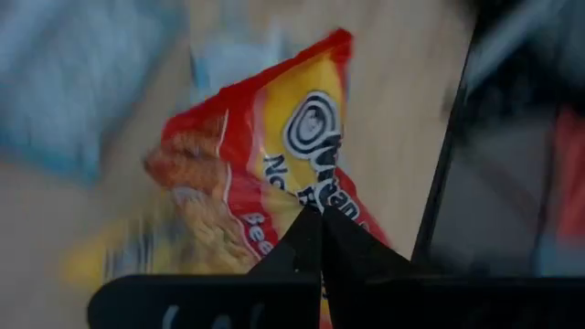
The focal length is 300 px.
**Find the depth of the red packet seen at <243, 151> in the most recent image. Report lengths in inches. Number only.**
4.7

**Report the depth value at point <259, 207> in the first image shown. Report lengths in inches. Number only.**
4.6

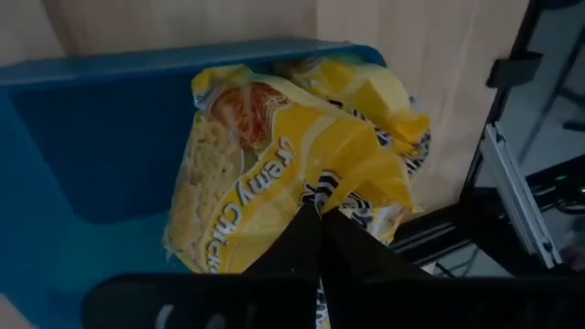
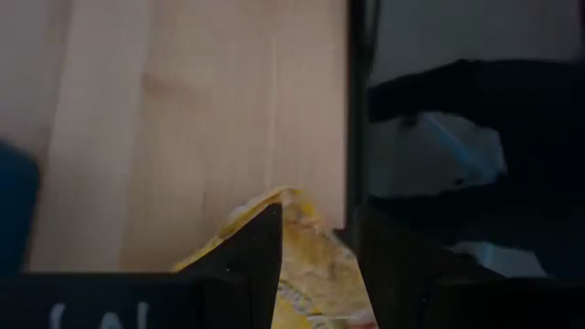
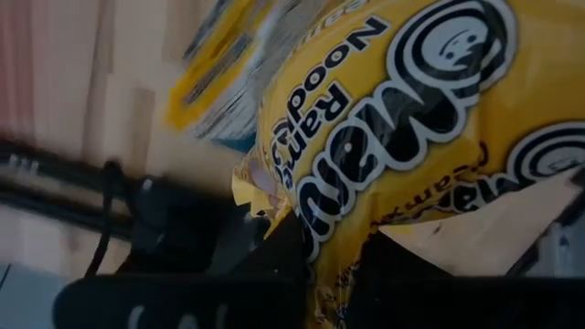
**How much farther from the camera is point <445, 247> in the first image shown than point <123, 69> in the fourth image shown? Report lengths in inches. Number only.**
2.8

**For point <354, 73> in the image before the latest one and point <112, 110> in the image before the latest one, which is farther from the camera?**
point <354, 73> in the image before the latest one

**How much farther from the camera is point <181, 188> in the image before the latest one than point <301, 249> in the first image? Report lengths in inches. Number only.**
4.7

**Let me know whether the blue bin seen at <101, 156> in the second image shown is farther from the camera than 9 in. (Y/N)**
N.

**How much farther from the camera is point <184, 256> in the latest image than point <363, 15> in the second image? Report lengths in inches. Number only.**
3.3

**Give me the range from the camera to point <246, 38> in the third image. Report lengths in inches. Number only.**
8.5

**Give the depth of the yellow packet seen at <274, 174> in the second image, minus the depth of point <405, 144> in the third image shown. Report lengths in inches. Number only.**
-5.5

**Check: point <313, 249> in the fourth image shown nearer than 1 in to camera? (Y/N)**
N.

